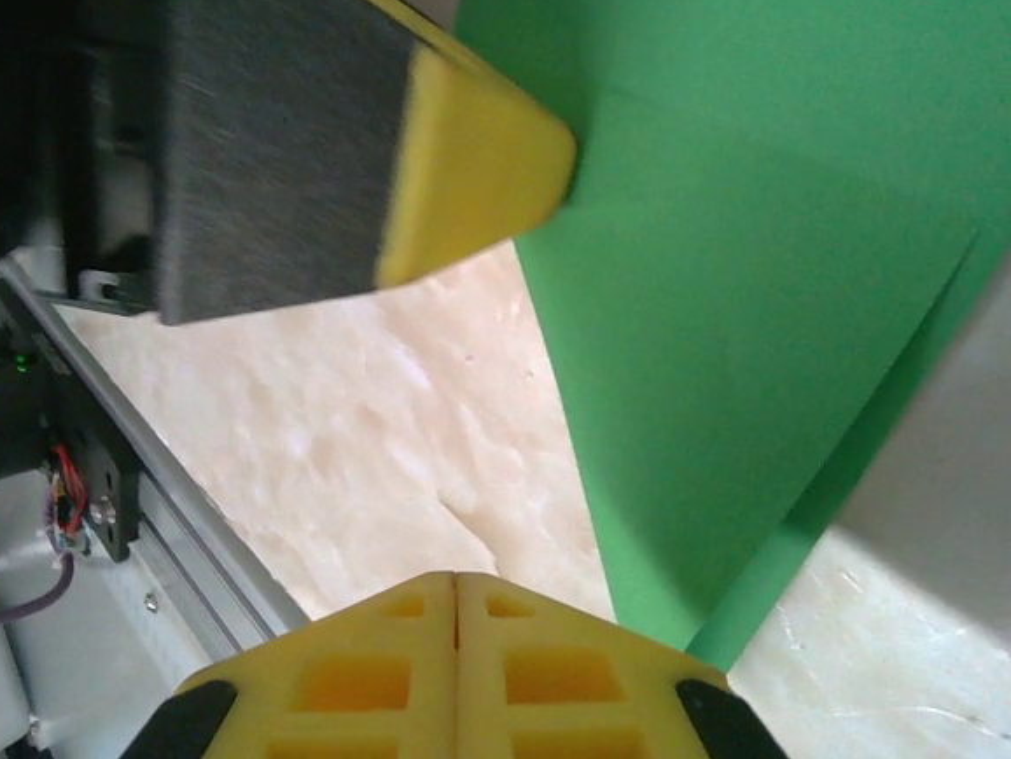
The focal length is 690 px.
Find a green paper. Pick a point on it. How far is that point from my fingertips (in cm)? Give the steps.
Where the fingertips would meet: at (456, 608), depth ≈ 9.3 cm
Green paper: at (728, 287), depth ≈ 10.6 cm
Forward = object depth - fingertip depth = 10.6 - 9.3 = 1.3 cm
Right of the fingertips ≈ 4.2 cm
Down from the fingertips ≈ -4.5 cm
Straight-line distance = sqrt(forward^2 + right^2 + down^2) = sqrt(1.3^2 + 4.2^2 + (-4.5)^2) = 6.3 cm
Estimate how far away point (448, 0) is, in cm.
13.3
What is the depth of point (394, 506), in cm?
18.1
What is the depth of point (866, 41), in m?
0.087
